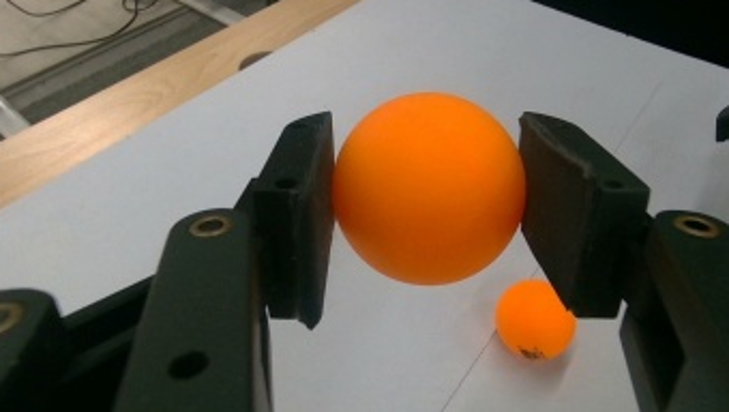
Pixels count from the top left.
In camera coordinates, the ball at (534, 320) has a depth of 22.0 cm.
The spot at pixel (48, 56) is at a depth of 167.0 cm.
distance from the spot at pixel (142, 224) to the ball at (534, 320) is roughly 24.5 cm
